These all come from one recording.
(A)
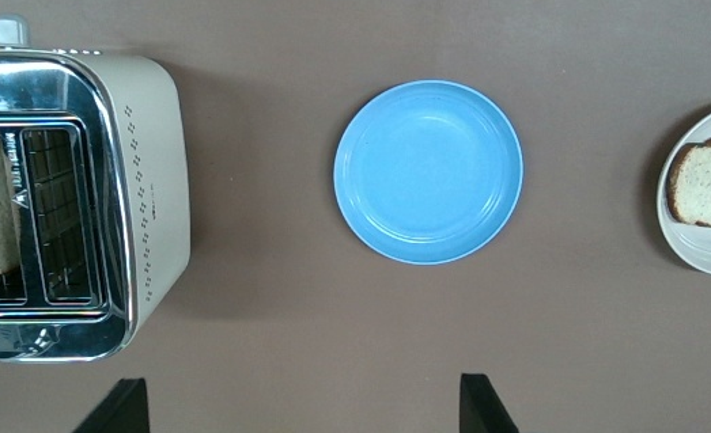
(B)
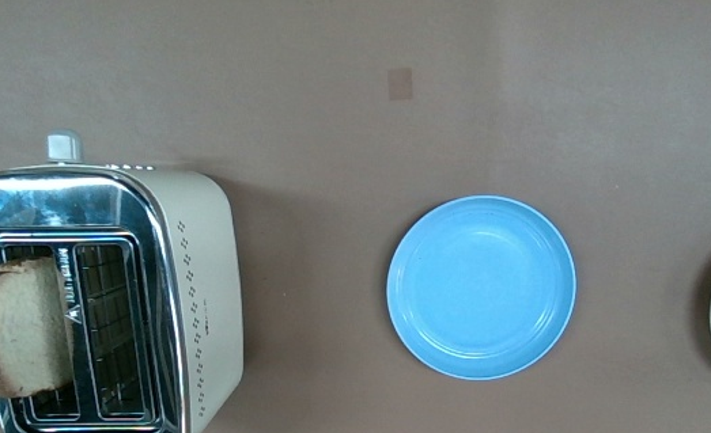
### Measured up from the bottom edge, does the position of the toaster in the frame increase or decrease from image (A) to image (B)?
decrease

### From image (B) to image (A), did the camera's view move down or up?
down

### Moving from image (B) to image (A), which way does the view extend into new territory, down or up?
down

